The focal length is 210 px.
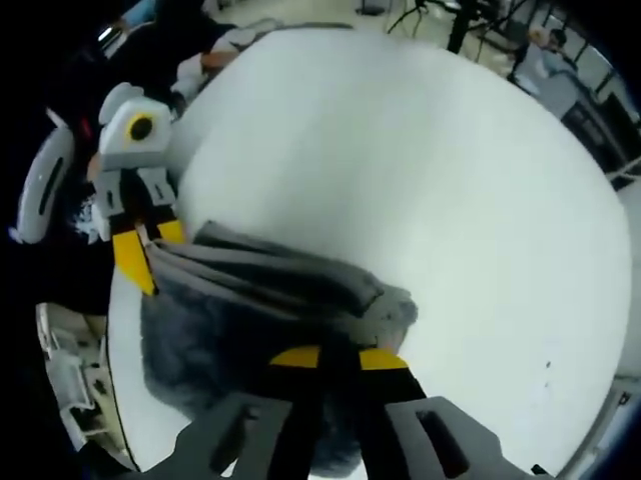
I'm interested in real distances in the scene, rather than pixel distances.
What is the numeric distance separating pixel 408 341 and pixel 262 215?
0.159m

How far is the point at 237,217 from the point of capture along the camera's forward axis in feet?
0.584

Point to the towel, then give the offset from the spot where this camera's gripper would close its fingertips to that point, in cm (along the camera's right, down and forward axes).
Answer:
(239, 310), offset (-6.4, -2.0, -1.9)

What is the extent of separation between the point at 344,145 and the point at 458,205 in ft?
0.395

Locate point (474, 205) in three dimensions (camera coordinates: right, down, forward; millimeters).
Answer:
(134, -40, 166)

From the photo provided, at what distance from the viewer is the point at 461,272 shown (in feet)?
0.512

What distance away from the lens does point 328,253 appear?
0.546ft

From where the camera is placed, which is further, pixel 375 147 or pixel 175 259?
pixel 375 147

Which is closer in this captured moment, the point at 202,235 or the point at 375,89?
the point at 202,235

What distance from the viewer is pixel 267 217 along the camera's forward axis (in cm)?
17.6

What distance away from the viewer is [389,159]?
180 millimetres

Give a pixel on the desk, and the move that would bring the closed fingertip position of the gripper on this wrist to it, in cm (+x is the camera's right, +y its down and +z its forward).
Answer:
[420, 161], offset (7.1, -13.7, 5.0)

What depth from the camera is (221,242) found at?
152 millimetres

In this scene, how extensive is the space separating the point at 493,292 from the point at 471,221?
6.9cm

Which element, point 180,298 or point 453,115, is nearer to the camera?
point 180,298

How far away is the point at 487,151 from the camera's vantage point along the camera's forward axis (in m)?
0.178

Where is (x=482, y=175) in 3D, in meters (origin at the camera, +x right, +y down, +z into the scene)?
(0.155, -0.075, 0.172)

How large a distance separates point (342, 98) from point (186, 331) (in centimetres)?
26.4

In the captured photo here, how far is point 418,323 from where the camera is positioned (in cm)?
15.1
